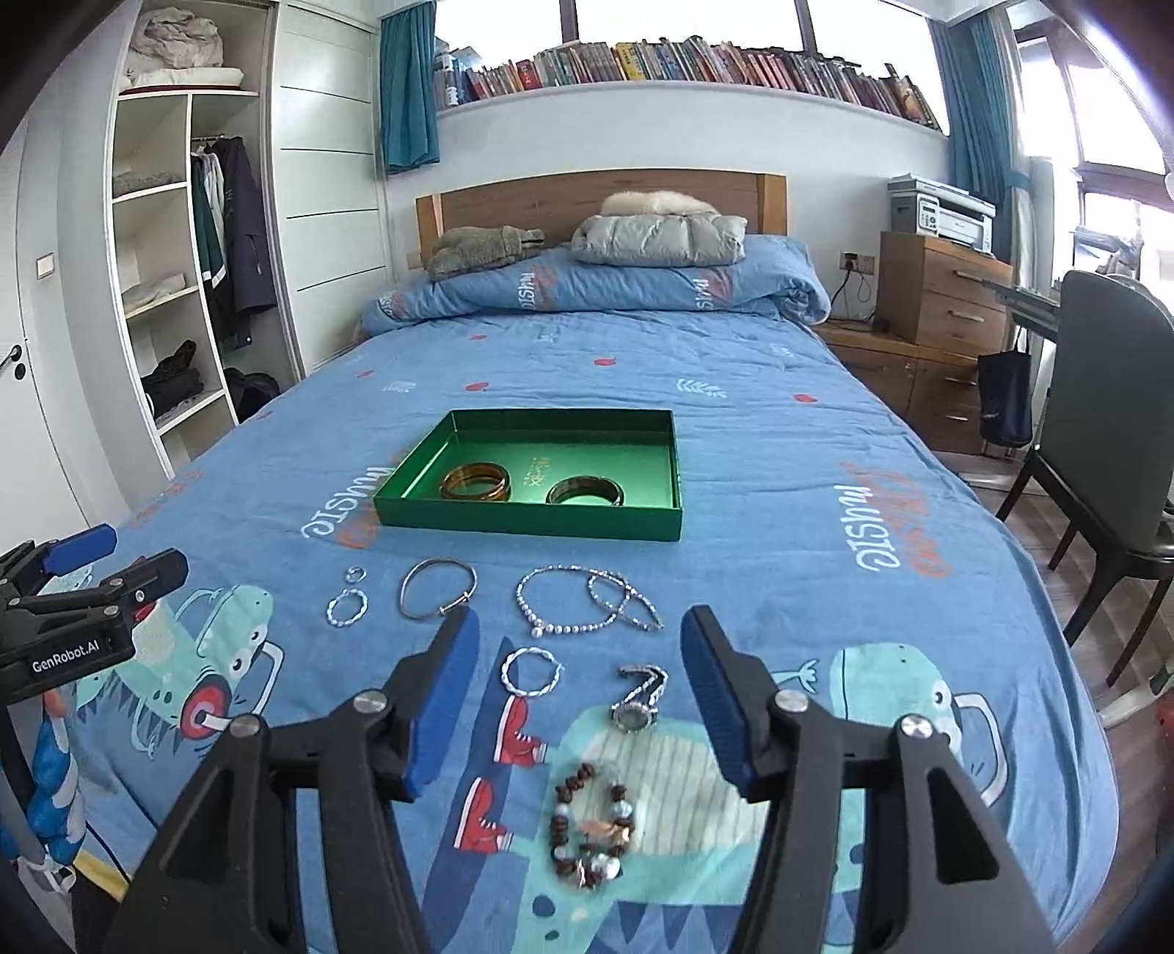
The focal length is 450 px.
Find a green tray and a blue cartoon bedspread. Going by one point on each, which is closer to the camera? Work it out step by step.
Green tray: pixel (629, 448), depth ≈ 54.3 cm
Blue cartoon bedspread: pixel (837, 555), depth ≈ 35.5 cm
Depths: 35.5 < 54.3
Closer to the camera: blue cartoon bedspread
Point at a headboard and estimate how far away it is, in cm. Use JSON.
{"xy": [552, 203], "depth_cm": 156.4}
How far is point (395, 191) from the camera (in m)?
1.645
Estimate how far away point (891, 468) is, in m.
0.479
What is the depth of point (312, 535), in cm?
43.2
